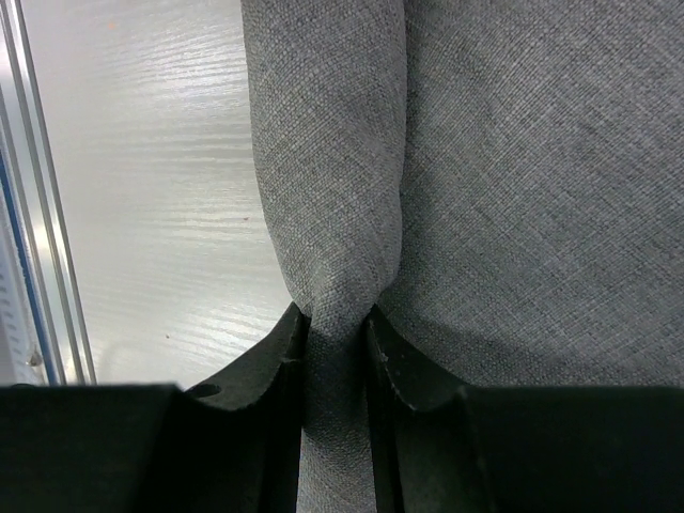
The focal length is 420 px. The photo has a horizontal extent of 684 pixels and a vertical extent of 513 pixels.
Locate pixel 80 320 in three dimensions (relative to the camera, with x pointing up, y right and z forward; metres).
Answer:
(-0.042, -0.176, 0.281)

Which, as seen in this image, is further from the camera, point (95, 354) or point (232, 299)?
point (95, 354)

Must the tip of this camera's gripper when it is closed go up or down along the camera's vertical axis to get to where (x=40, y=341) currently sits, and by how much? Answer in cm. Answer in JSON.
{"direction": "down", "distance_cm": 4.4}

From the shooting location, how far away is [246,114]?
16.4cm

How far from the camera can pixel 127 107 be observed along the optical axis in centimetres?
20.3

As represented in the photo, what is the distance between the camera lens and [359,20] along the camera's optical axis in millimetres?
109

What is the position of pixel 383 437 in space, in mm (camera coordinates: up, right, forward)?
(-39, 9, 90)

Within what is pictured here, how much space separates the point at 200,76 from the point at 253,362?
132 mm

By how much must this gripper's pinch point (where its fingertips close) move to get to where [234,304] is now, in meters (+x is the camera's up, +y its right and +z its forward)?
(-0.001, -0.047, 0.043)

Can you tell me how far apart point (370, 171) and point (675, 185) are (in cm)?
7.4

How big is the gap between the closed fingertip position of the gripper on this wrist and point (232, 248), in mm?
63

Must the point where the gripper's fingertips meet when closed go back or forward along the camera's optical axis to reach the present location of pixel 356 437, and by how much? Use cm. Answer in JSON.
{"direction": "back", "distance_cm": 2.1}

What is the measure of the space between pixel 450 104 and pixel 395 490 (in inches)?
3.97

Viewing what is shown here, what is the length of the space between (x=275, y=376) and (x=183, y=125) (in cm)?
14.2

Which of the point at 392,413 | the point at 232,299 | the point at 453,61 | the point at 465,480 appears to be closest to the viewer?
the point at 465,480

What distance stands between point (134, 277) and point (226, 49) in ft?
0.448

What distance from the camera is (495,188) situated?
0.392 feet

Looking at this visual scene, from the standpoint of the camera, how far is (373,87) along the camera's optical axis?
0.113 m

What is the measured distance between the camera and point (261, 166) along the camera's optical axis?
0.128 m

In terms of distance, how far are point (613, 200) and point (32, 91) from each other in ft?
0.989

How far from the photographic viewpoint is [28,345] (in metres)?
0.330

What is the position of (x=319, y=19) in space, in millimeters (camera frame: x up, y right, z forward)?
(62, -5, 108)

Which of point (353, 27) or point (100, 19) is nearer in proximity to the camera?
point (353, 27)

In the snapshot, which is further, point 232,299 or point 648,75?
point 232,299

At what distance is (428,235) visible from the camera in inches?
5.26

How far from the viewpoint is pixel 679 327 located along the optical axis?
0.339 feet

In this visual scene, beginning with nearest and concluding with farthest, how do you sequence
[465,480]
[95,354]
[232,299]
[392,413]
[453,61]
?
[465,480] → [392,413] → [453,61] → [232,299] → [95,354]
